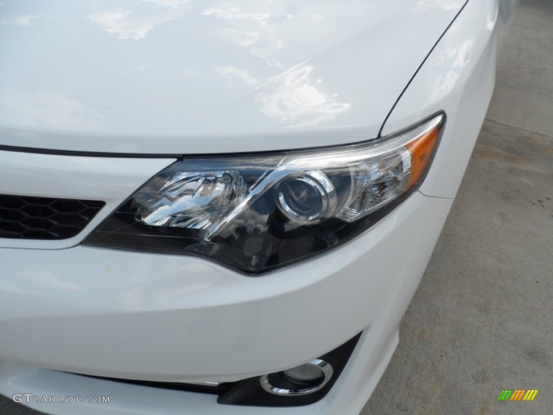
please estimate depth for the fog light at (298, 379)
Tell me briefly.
The distance between the lens and the fog light at (298, 379) is 134cm.

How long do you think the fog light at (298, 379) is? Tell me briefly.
In the real world, the longest dimension of the fog light at (298, 379) is about 12cm.

